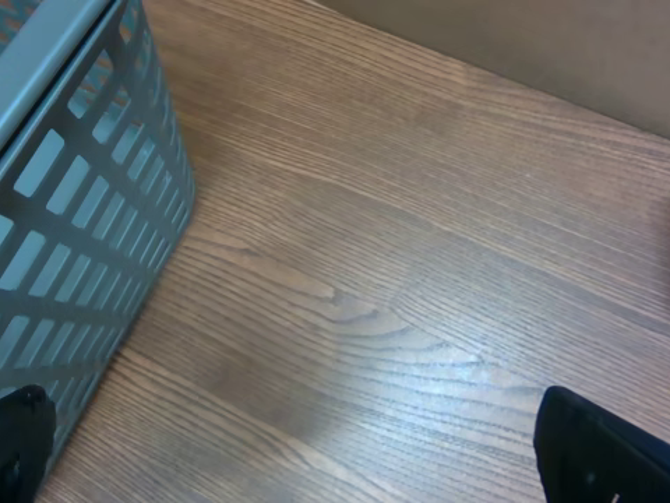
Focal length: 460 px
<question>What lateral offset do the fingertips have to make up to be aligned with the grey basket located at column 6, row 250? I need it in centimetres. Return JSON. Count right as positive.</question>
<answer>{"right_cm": -10.3}</answer>
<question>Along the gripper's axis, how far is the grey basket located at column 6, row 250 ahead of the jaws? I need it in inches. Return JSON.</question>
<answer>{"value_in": 3.0}</answer>
